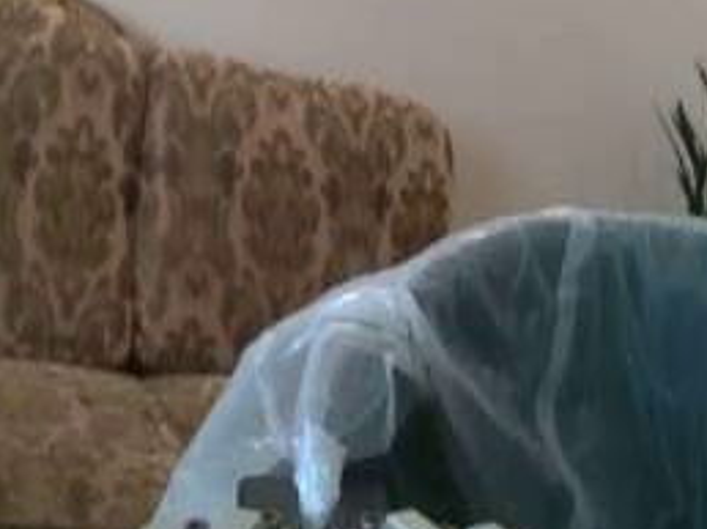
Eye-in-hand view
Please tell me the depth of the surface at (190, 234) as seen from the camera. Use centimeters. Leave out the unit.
185.9

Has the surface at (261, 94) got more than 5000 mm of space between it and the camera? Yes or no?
No

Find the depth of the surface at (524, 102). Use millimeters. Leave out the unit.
2612

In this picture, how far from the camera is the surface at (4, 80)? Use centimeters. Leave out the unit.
171.0

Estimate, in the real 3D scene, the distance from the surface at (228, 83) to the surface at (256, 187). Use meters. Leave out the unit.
0.184

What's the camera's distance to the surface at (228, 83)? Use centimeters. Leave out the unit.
192.9

